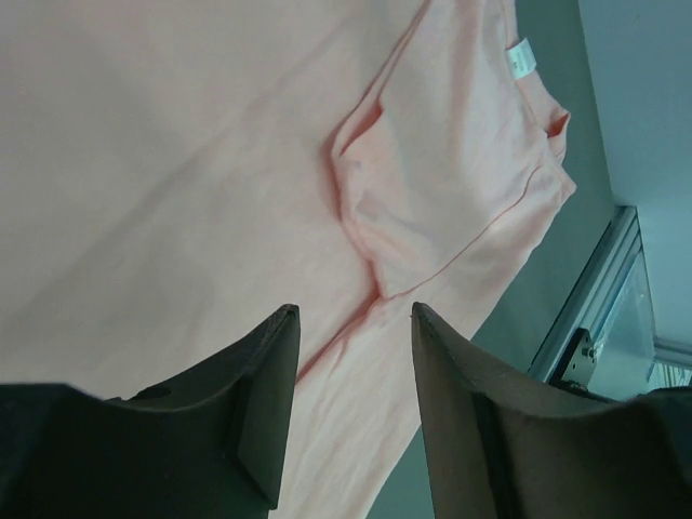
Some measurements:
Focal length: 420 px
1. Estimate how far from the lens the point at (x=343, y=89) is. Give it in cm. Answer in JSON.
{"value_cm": 23.3}
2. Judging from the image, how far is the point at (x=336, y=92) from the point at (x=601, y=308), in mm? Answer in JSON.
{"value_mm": 472}
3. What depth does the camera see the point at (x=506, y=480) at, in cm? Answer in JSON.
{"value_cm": 6.1}
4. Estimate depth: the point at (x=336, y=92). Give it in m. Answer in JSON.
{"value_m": 0.230}
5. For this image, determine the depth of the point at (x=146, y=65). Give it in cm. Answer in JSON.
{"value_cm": 16.8}
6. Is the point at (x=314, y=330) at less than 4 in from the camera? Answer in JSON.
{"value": false}
